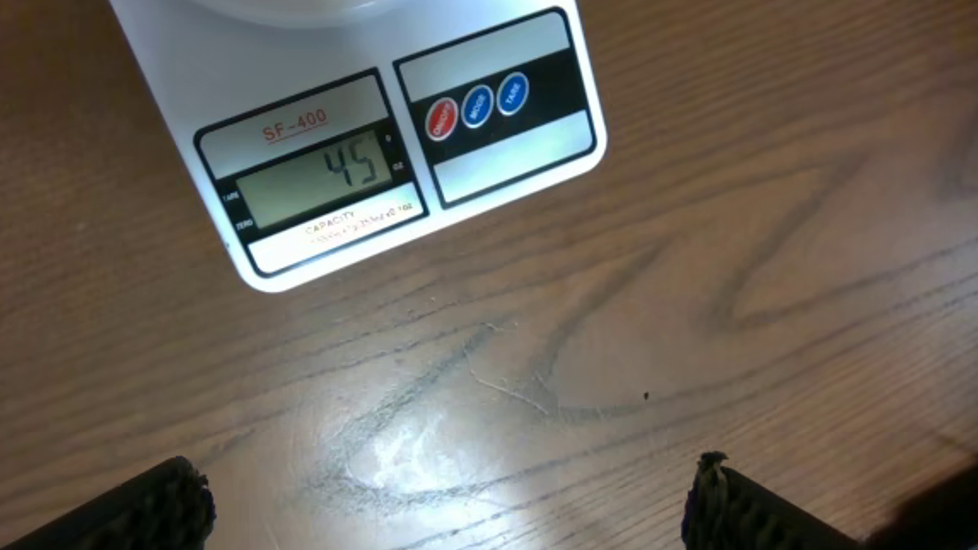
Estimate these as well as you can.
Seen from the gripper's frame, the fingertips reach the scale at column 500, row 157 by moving 1.9 centimetres right, 2.9 centimetres up and 14.3 centimetres forward.
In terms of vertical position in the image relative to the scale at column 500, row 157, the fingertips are further down.
